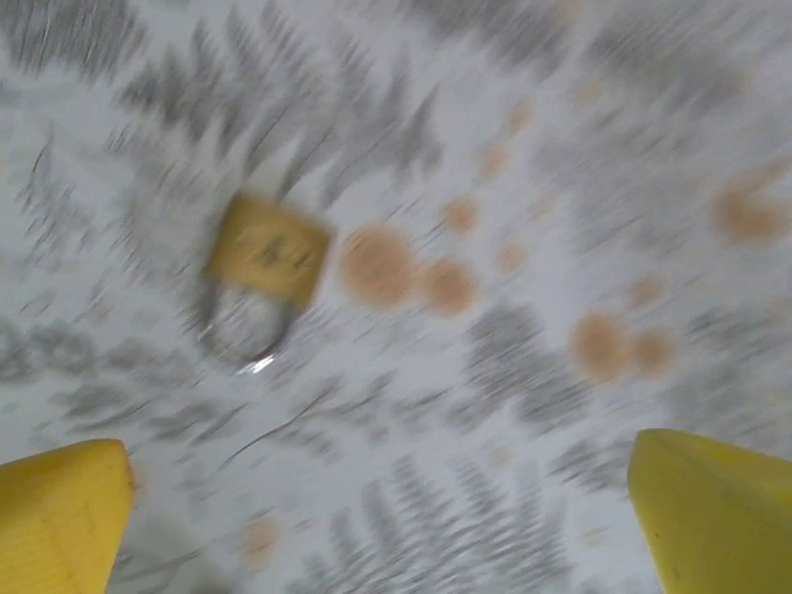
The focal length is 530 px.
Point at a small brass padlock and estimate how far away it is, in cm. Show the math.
Pixel: (263, 271)
Opposite edges: (231, 361), (285, 208)
Size in pixels = √((285 - 231)² + (361 - 208)²) = 162 px
Real size ≈ 7.0 cm
Distance from the camera = focal length × real size / size in pixels = 530 × 7.0 / 162 = 22.9 cm
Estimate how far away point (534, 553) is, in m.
0.271
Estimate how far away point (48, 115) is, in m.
0.215
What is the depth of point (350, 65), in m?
0.276
